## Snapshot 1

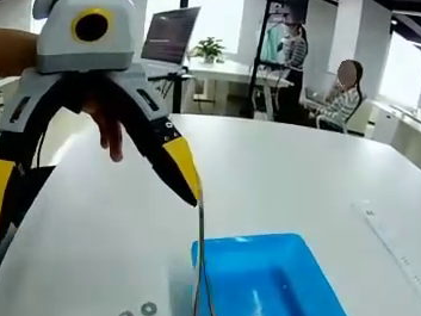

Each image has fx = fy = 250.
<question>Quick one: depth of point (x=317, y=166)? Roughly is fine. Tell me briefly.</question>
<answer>The camera's distance to point (x=317, y=166) comes out to 56 cm.</answer>
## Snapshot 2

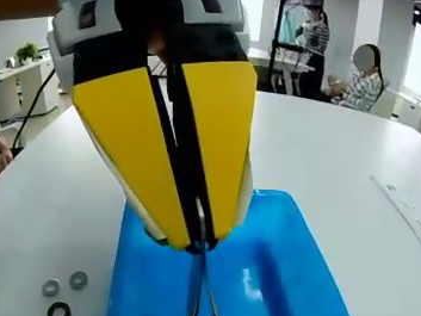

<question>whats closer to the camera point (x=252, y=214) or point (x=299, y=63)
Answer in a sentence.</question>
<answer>Measured from the camera, the closer of point (x=252, y=214) and point (x=299, y=63) is point (x=252, y=214).</answer>
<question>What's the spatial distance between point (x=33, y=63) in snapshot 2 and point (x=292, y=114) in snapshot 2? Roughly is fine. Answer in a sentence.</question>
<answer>The real-world distance between point (x=33, y=63) in snapshot 2 and point (x=292, y=114) in snapshot 2 is approximately 339 cm.</answer>
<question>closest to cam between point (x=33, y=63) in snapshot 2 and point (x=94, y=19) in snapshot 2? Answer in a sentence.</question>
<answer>Of point (x=33, y=63) in snapshot 2 and point (x=94, y=19) in snapshot 2, the camera is closer to point (x=94, y=19) in snapshot 2.</answer>
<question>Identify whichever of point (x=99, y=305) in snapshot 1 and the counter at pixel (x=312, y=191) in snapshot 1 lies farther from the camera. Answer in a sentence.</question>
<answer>Between the counter at pixel (x=312, y=191) in snapshot 1 and point (x=99, y=305) in snapshot 1, the one that lies farther from the camera is the counter at pixel (x=312, y=191) in snapshot 1.</answer>
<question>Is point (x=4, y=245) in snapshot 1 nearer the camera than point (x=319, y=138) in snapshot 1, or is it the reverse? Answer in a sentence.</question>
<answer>Measured from the camera, the closer of point (x=4, y=245) in snapshot 1 and point (x=319, y=138) in snapshot 1 is point (x=4, y=245) in snapshot 1.</answer>
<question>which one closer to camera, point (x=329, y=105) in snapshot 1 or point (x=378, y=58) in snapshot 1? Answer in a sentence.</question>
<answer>Of point (x=329, y=105) in snapshot 1 and point (x=378, y=58) in snapshot 1, the shallower in depth is point (x=329, y=105) in snapshot 1.</answer>
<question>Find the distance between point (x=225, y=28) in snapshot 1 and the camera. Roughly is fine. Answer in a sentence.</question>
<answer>The distance from the camera to point (x=225, y=28) in snapshot 1 is 383 cm.</answer>
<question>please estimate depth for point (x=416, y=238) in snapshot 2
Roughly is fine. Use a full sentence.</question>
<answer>The camera's distance to point (x=416, y=238) in snapshot 2 comes out to 23 cm.</answer>
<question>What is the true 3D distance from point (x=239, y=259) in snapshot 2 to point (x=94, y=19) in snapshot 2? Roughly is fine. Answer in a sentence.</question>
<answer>As the crow flies, point (x=239, y=259) in snapshot 2 to point (x=94, y=19) in snapshot 2 is 19 cm.</answer>
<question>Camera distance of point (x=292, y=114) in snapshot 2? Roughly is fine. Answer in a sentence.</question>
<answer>By my estimate, point (x=292, y=114) in snapshot 2 is 56 cm from the camera.</answer>
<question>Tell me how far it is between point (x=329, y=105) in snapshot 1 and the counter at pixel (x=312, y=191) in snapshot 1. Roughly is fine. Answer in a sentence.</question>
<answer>The vector from point (x=329, y=105) in snapshot 1 to the counter at pixel (x=312, y=191) in snapshot 1 has a length of 183 cm.</answer>
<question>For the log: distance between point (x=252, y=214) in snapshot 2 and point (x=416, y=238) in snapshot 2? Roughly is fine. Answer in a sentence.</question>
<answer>The 3D distance between point (x=252, y=214) in snapshot 2 and point (x=416, y=238) in snapshot 2 comes to 24 cm.</answer>
